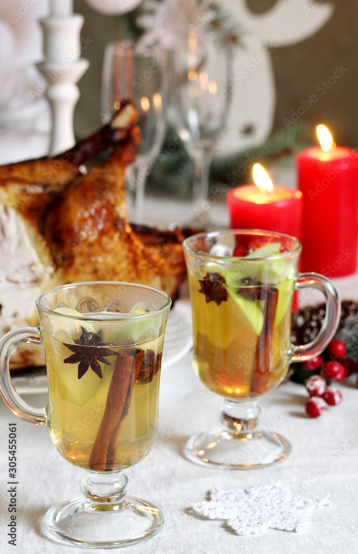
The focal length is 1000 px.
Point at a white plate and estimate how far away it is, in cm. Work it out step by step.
Pixel: (169, 350)
Endpoints: (16, 389), (191, 327)
Apparent span = √((191 − 16)² + (389 − 327)²) = 186 px
Actual span ≈ 13.6 cm
Distance = focal length × actual span ÷ apparent span = 1000 × 13.6 ÷ 186 = 73.1 cm
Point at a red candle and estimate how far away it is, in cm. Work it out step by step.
Pixel: (266, 208)
Endpoints: (227, 200), (301, 214)
Apparent span = √((301 − 227)² + (214 − 200)²) = 75 px
Actual span ≈ 6.3 cm
Distance = focal length × actual span ÷ apparent span = 1000 × 6.3 ÷ 75 = 84.0 cm
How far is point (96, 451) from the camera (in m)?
0.566
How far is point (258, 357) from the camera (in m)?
0.646
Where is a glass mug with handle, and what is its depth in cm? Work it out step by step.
Pixel: (246, 336)
Endpoints: (238, 467), (253, 231)
Apparent span = √((253 − 238)² + (467 − 231)²) = 236 px
Actual span ≈ 15.5 cm
Distance = focal length × actual span ÷ apparent span = 1000 × 15.5 ÷ 236 = 65.7 cm
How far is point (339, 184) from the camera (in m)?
0.912
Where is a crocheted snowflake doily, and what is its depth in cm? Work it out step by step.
Pixel: (259, 507)
Endpoints: (193, 507), (326, 505)
Apparent span = √((326 − 193)² + (507 − 505)²) = 133 px
Actual span ≈ 7.9 cm
Distance = focal length × actual span ÷ apparent span = 1000 × 7.9 ÷ 133 = 59.4 cm
